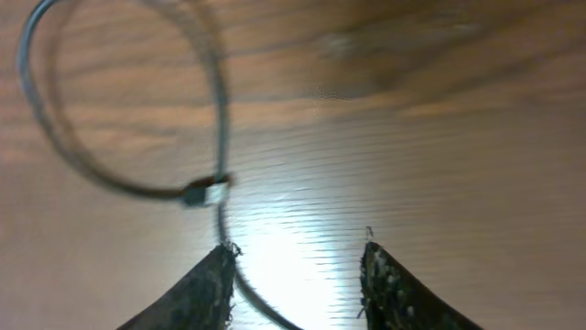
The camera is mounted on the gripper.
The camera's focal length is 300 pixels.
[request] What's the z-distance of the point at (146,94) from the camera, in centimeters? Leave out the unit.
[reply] 19.0
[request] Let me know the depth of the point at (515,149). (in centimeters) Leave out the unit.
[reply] 16.6
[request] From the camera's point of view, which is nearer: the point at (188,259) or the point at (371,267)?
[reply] point at (371,267)
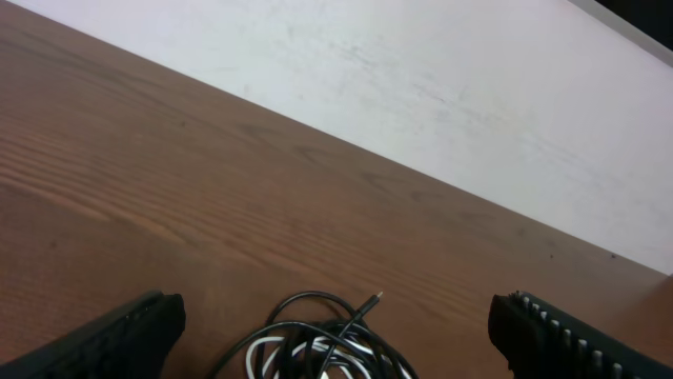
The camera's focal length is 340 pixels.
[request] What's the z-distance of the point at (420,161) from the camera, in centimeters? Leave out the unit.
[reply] 64.8
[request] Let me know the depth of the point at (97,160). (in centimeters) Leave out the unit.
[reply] 32.7
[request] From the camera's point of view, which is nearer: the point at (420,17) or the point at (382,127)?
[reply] point at (420,17)
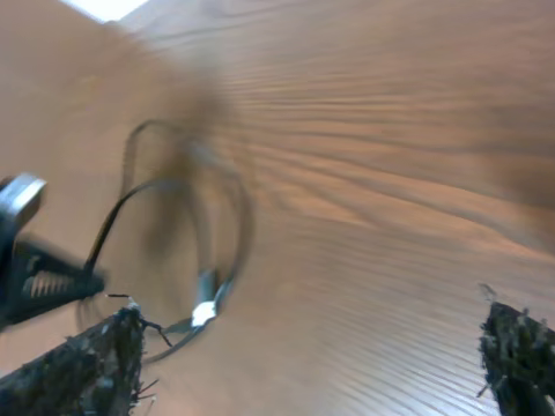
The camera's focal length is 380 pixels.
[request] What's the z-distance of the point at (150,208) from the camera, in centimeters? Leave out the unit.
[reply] 46.7
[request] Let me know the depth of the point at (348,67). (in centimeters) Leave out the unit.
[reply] 28.1
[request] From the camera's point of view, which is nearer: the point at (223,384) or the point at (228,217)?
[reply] point at (223,384)
